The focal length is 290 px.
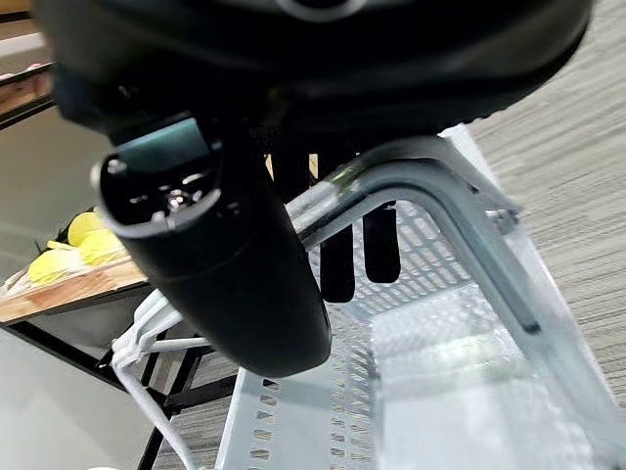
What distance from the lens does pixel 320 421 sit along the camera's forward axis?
0.29 metres

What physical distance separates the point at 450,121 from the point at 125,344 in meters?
0.20

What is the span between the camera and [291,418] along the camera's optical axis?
268 millimetres

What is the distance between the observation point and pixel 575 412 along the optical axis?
118mm

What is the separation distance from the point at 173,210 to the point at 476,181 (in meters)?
0.08

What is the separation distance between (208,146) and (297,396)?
28.4cm

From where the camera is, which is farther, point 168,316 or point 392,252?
point 168,316

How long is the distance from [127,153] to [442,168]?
71mm

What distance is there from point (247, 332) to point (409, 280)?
0.32 m

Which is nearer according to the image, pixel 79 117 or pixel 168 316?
pixel 79 117

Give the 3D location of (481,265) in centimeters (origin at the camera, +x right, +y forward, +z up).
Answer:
(5.3, 9.1, -0.7)

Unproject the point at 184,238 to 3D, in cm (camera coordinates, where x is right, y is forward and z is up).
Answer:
(-2.2, 5.1, 0.1)

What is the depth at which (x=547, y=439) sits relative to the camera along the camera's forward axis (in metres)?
0.22

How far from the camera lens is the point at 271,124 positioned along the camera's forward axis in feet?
0.20

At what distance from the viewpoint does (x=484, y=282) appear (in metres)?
0.10

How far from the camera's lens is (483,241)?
8.6cm

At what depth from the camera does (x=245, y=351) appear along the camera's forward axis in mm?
73

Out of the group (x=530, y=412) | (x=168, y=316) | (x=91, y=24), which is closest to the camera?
(x=91, y=24)

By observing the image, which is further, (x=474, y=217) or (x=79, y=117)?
(x=474, y=217)

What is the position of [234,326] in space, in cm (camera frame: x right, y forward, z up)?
(-1.7, 6.6, -1.9)

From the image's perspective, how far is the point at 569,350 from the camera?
104mm

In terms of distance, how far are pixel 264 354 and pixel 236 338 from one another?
0.01 meters

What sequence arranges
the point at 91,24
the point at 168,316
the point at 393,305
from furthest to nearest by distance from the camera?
1. the point at 393,305
2. the point at 168,316
3. the point at 91,24
